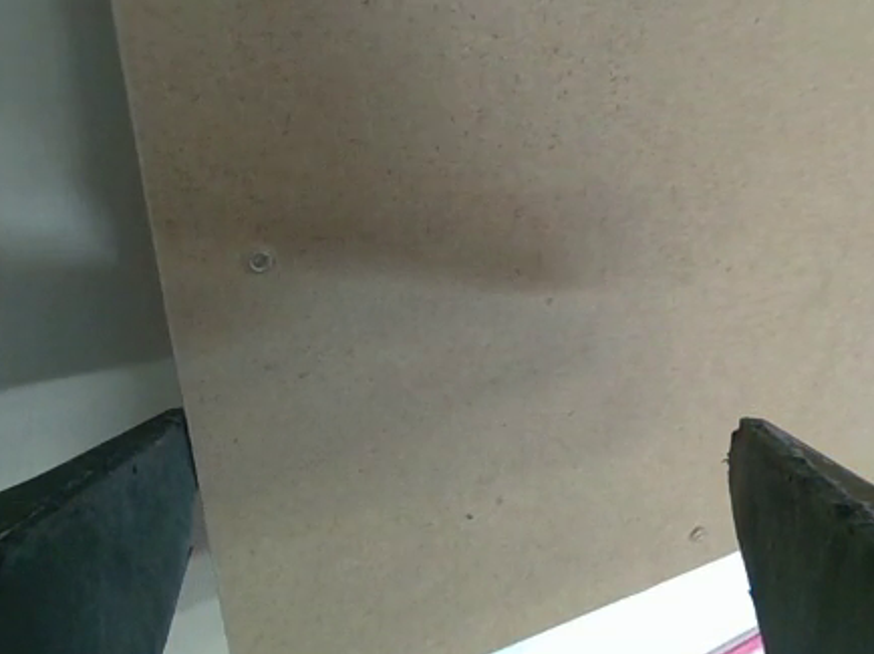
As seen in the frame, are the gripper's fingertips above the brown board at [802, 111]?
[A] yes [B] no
B
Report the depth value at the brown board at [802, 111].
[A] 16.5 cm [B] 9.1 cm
A
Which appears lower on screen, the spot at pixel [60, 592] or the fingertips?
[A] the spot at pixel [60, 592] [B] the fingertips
A
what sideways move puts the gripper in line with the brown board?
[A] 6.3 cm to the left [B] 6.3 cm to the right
B
